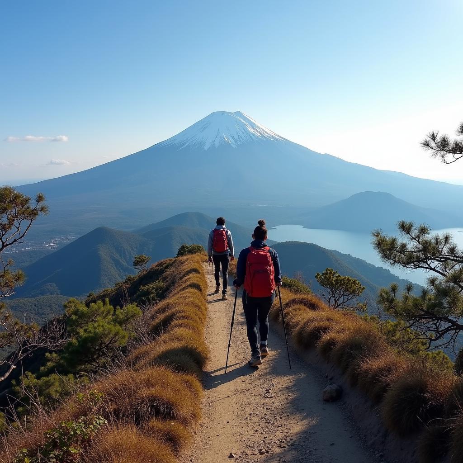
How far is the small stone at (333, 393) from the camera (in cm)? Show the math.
Opposite edges: (322, 393), (341, 393)
Actual size ≈ 27.0 cm
Size in pixels = 341 - 322 = 19 px
Focal length ≈ 320 px
Distance from the camera = focal length · actual size / size in pixels = 320 · 27.0 / 19 = 454.7 cm
